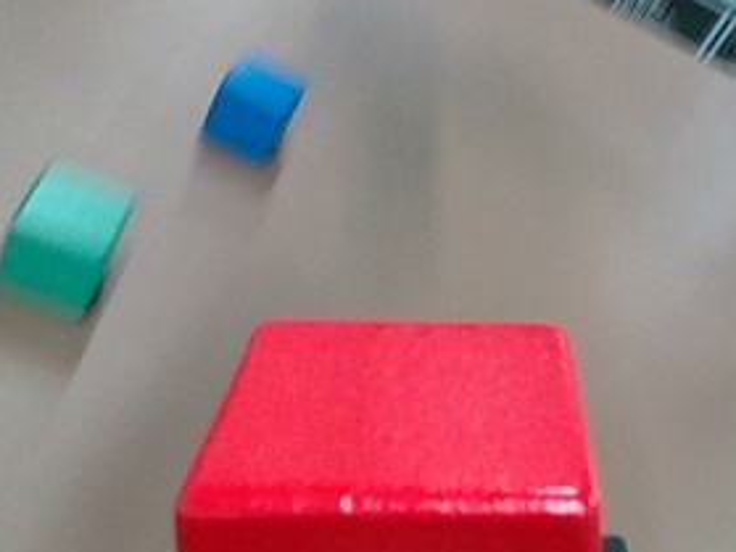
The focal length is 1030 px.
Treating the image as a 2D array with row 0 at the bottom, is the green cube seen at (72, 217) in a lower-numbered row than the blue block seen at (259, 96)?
yes

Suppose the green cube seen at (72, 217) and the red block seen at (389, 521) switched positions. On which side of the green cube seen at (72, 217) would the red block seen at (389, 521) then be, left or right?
left

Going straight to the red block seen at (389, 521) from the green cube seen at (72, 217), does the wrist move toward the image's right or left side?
right

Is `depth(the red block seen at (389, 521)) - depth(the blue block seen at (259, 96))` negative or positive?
negative

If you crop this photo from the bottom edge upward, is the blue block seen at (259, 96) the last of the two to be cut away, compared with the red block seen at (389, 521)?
yes

